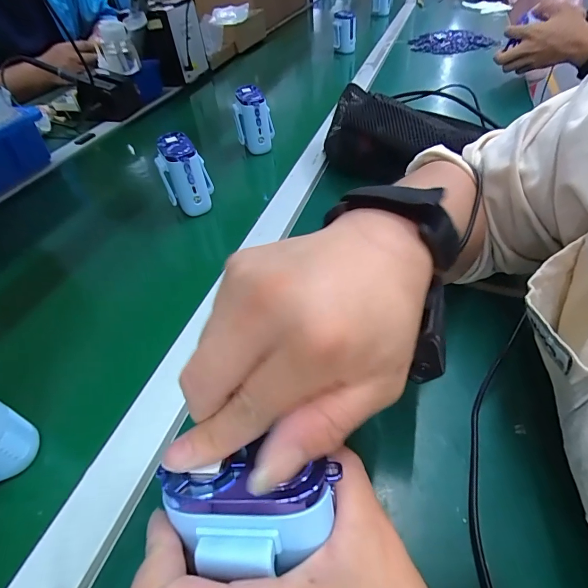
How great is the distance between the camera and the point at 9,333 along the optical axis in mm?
451

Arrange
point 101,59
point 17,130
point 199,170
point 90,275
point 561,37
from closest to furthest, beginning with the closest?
point 199,170
point 90,275
point 17,130
point 561,37
point 101,59

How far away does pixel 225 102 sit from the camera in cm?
100.9

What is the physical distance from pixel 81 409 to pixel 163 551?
0.43 meters

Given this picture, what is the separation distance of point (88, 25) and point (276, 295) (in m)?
1.50

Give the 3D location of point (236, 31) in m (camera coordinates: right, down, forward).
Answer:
(-0.164, -0.746, 1.035)

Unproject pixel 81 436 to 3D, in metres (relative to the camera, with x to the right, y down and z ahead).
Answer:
(-0.278, 0.187, 0.476)

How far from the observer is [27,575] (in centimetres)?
20.8

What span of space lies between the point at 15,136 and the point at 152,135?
28.8 cm

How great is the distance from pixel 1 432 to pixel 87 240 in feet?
1.53

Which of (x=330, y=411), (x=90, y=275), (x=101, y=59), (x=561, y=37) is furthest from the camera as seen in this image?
(x=101, y=59)

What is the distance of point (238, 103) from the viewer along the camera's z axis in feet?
1.80

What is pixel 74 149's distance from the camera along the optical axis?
2.132ft

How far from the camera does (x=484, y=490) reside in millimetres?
226

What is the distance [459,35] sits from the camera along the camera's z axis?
3.045ft

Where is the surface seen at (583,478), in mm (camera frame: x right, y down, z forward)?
(142, 91, 178)

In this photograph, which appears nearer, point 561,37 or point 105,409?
point 105,409

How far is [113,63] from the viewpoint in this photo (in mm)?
748

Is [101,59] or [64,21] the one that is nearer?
[101,59]

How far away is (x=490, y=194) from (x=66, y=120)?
0.83 metres

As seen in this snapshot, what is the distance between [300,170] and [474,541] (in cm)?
46.4

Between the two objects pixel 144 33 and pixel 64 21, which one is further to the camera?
pixel 64 21

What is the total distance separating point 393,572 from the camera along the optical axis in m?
0.13
